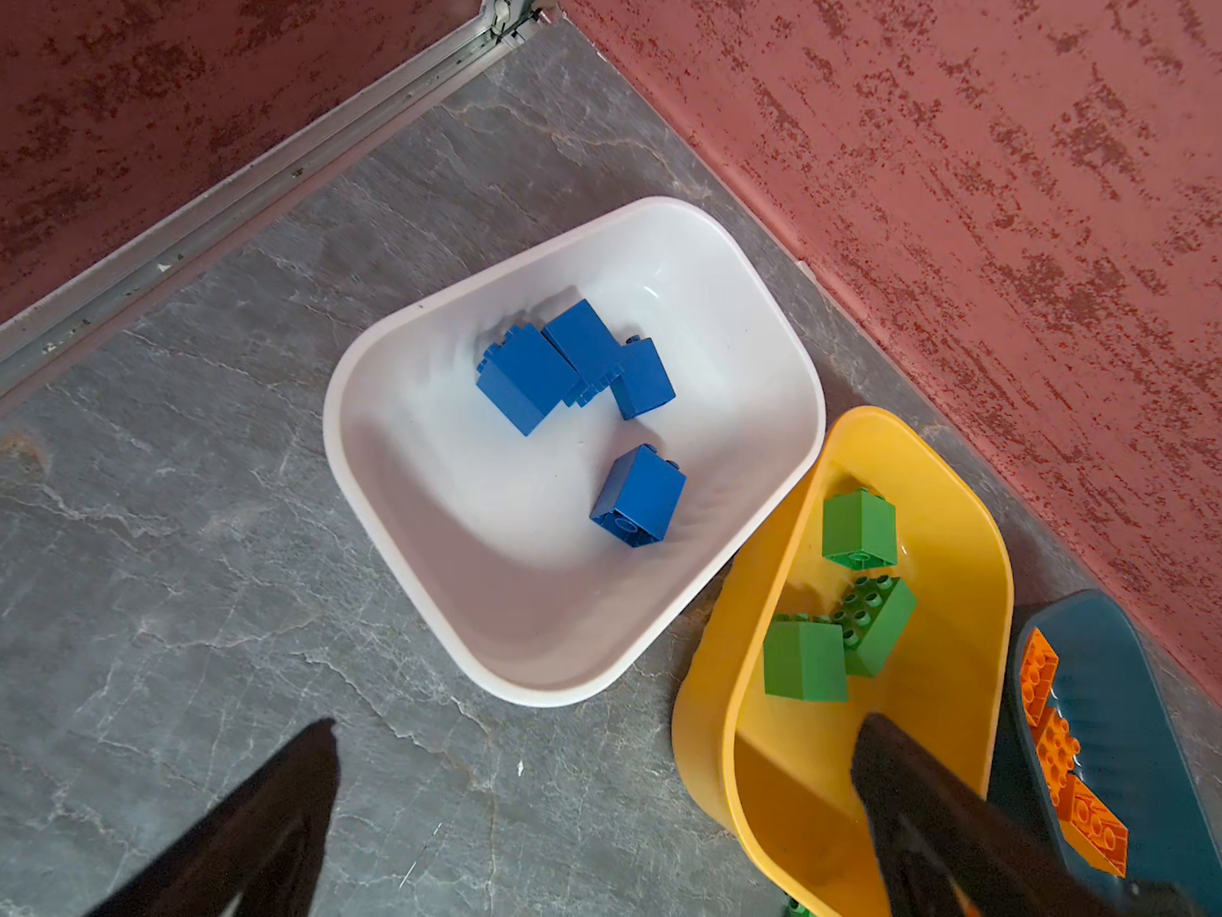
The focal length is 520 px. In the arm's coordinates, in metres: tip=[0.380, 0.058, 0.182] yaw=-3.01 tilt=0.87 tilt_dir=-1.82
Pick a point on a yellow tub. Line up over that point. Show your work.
Yellow tub: at (765, 750)
Going straight down, the gripper lands at: (440, 682)
Offset right in the image ≈ 0.184 m
Offset up in the image ≈ -0.041 m
Image right, in the arm's axes = (cos(yaw), sin(yaw)) = (cos(-3.01), sin(-3.01)) = (-0.991, -0.131)
Image up, in the arm's axes = (-sin(yaw), cos(yaw)) = (0.131, -0.991)
Move = offset right × image right + offset up × image up = 0.184 × (-0.991, -0.131) + (-0.041) × (0.131, -0.991) = (-0.188, 0.017) m
Goal = tip + move = (0.380, 0.058) + (-0.188, 0.017) = (0.192, 0.075) m
Distance to move = √((-0.188)² + 0.017²) = 0.189 m
Already lined up (within 0.02 m)? 0.189 ≥ 0.02, so no
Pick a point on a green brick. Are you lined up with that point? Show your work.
Green brick: at (858, 515)
Going straight down, the gripper lands at: (440, 682)
Offset right in the image ≈ 0.249 m
Offset up in the image ≈ 0.086 m
Image right, in the arm's axes = (cos(yaw), sin(yaw)) = (cos(-3.01), sin(-3.01)) = (-0.991, -0.131)
Image up, in the arm's axes = (-sin(yaw), cos(yaw)) = (0.131, -0.991)
Move = offset right × image right + offset up × image up = 0.249 × (-0.991, -0.131) + 0.086 × (0.131, -0.991) = (-0.235, -0.118) m
Goal = tip + move = (0.380, 0.058) + (-0.235, -0.118) = (0.145, -0.060) m
Distance to move = √((-0.235)² + (-0.118)²) = 0.263 m
Lined up (within 0.02 m)? 0.263 ≥ 0.02, so no
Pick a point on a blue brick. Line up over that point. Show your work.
Blue brick: at (640, 389)
Going straight down, the gripper lands at: (440, 682)
Offset right in the image ≈ 0.099 m
Offset up in the image ≈ 0.147 m
Image right, in the arm's axes = (cos(yaw), sin(yaw)) = (cos(-3.01), sin(-3.01)) = (-0.991, -0.131)
Image up, in the arm's axes = (-sin(yaw), cos(yaw)) = (0.131, -0.991)
Move = offset right × image right + offset up × image up = 0.099 × (-0.991, -0.131) + 0.147 × (0.131, -0.991) = (-0.079, -0.159) m
Goal = tip + move = (0.380, 0.058) + (-0.079, -0.159) = (0.301, -0.101) m
Distance to move = √((-0.079)² + (-0.159)²) = 0.178 m
Already lined up (within 0.02 m)? 0.178 ≥ 0.02, so no
